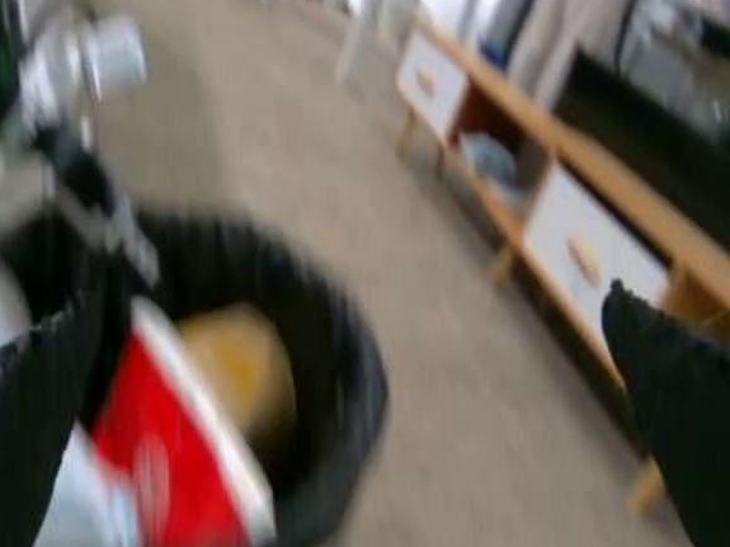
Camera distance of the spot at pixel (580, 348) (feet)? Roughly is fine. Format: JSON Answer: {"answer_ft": 6}
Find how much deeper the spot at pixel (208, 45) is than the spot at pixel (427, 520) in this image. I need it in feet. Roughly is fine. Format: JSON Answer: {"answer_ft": 5}
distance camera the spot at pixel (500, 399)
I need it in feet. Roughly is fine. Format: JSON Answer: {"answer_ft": 5}
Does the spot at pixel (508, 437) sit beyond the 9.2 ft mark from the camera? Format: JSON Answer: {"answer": false}
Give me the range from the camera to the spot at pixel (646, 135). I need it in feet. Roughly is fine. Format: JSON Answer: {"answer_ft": 6}
